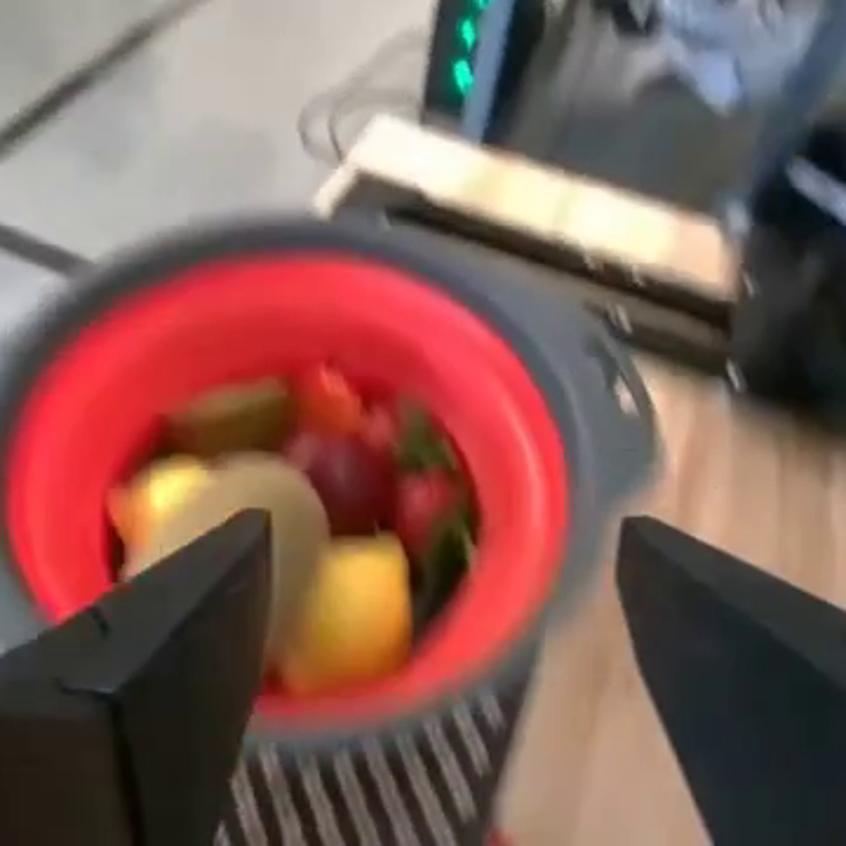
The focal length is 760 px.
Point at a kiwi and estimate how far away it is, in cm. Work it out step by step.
Position in the image: (238, 419)
Edge pixels: (168, 427), (289, 412)
Apparent size = √((289 − 168)² + (427 − 412)²) = 122 px
True size ≈ 4.6 cm
Depth = focal length × true size ÷ apparent size = 760 × 4.6 ÷ 122 = 28.7 cm
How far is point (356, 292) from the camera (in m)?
0.301
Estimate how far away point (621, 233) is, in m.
0.648
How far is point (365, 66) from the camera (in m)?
2.318
